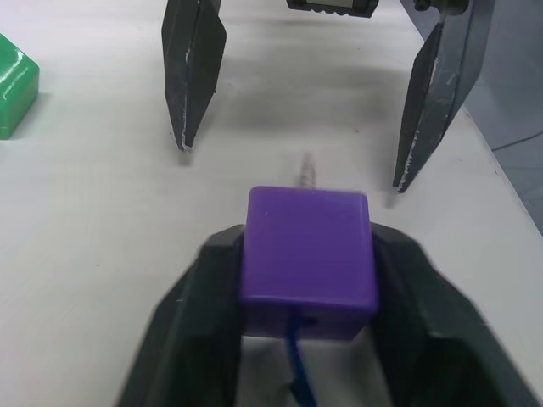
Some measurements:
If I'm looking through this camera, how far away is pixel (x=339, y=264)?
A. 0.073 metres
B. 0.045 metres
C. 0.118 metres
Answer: A
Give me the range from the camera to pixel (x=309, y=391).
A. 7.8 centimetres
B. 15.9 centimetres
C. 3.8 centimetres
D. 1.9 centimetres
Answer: A
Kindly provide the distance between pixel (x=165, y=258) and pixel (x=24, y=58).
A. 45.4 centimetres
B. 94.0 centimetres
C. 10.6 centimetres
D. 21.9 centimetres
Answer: C
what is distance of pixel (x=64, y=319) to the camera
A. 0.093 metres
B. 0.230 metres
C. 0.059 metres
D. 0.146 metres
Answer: A
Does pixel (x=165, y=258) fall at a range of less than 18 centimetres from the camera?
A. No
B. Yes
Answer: B
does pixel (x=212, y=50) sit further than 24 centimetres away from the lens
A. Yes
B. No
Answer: B
